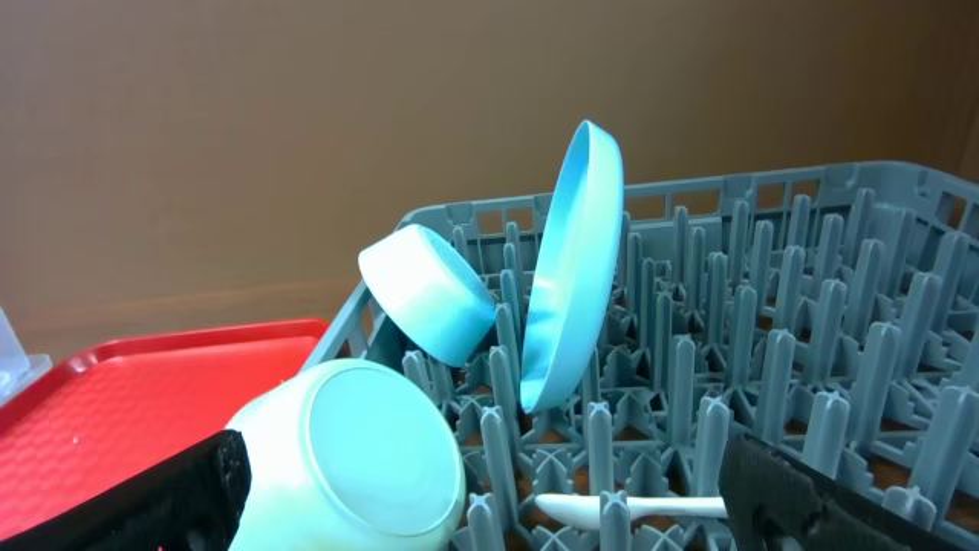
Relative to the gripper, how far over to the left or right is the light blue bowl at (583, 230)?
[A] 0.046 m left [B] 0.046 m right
[B]

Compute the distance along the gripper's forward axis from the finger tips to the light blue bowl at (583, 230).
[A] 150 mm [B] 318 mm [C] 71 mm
[A]

